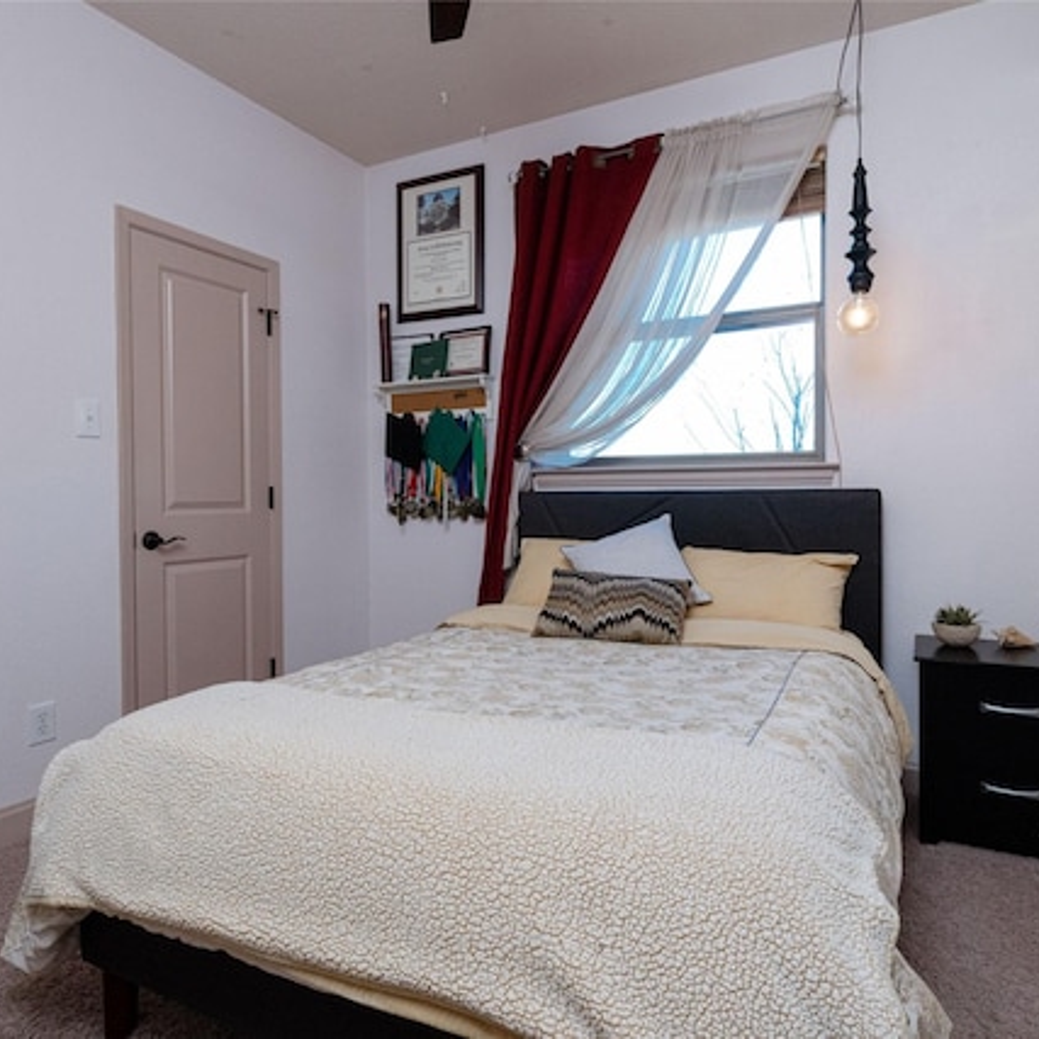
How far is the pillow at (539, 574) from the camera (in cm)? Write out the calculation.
Opposite edges: (550, 538), (528, 607)
Real size ~ 28.0 cm
Apparent size = sqrt((550 - 528)**2 + (607 - 538)**2) = 72 px
Focal length ~ 730 px
Distance from the camera = focal length * real size / apparent size = 730 * 28.0 / 72 = 283.9 cm
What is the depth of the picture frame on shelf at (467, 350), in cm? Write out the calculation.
Opposite edges: (467, 328), (467, 375)
Real size ~ 22.1 cm
Apparent size = 375 - 328 = 47 px
Distance from the camera = focal length * real size / apparent size = 730 * 22.1 / 47 = 343.3 cm
